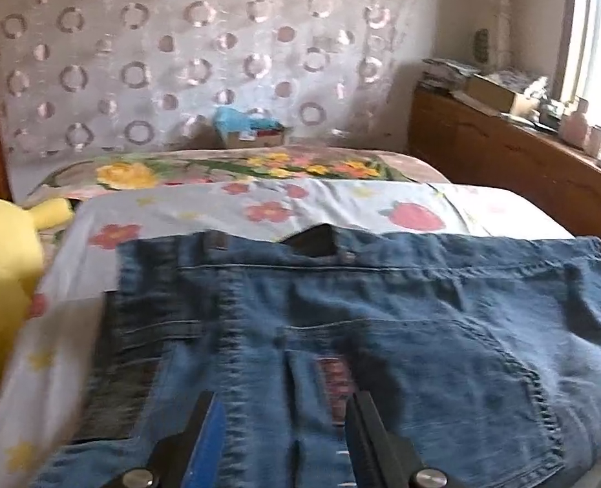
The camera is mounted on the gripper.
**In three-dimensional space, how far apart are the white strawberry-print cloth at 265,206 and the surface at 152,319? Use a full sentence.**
The distance of the white strawberry-print cloth at 265,206 from the surface at 152,319 is about 23.7 centimeters.

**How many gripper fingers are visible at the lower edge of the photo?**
Two gripper fingers are visible.

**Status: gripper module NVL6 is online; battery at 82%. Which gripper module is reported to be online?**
NVL6

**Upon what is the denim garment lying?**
The denim garment is lying on a white cloth with a printed fruit and flower pattern.

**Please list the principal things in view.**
Denim garment, printed white cloth, floral fabric, patterned curtain, wooden cabinet, small box, gripper fingers

